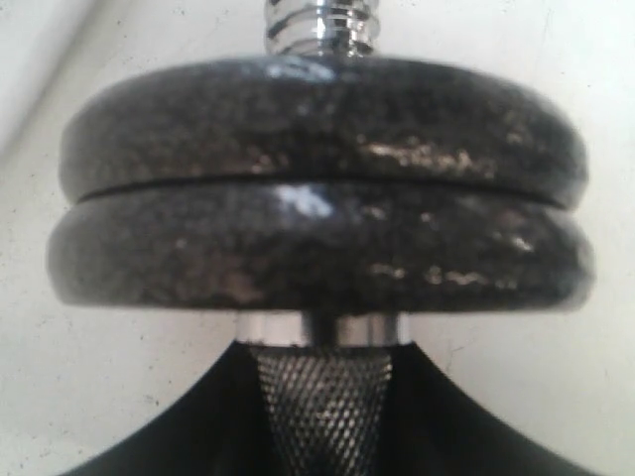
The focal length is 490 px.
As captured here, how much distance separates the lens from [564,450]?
0.501 ft

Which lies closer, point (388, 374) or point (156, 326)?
point (388, 374)

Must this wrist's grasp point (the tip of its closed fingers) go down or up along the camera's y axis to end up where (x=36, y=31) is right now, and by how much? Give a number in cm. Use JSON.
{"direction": "up", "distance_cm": 8.3}

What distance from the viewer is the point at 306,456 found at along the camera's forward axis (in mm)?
79

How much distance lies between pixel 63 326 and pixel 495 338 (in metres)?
0.129

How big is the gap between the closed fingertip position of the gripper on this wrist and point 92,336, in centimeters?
6.7

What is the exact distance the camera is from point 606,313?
163mm

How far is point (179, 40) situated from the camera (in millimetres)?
147

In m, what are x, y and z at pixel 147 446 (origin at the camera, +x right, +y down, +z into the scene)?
(-0.022, 0.030, 0.065)

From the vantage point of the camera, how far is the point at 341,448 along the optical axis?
7.8 cm

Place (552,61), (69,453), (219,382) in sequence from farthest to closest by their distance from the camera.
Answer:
(552,61) → (69,453) → (219,382)

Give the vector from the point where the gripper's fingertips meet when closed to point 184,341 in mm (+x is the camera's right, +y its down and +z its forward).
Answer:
(-39, 4, 20)

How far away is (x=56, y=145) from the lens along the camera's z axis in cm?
14.0

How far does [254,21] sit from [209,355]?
3.99 inches

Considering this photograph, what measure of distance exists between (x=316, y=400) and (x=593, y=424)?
123 millimetres

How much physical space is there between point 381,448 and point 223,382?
0.094 feet

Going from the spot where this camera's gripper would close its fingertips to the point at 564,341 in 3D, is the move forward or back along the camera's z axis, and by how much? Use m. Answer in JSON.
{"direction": "forward", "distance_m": 0.040}

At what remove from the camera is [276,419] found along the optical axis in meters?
0.081

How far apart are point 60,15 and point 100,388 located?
104 millimetres

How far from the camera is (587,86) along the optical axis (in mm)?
177

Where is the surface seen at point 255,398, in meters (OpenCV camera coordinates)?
(-0.010, 0.030, 0.081)

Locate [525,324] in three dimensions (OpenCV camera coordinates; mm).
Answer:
(68, 35, 159)

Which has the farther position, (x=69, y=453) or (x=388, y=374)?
(x=69, y=453)

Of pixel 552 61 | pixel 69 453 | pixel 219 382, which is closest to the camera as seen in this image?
pixel 219 382

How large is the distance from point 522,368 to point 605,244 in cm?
5.2

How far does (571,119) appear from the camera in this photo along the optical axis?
0.566ft

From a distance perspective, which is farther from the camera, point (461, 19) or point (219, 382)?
point (461, 19)
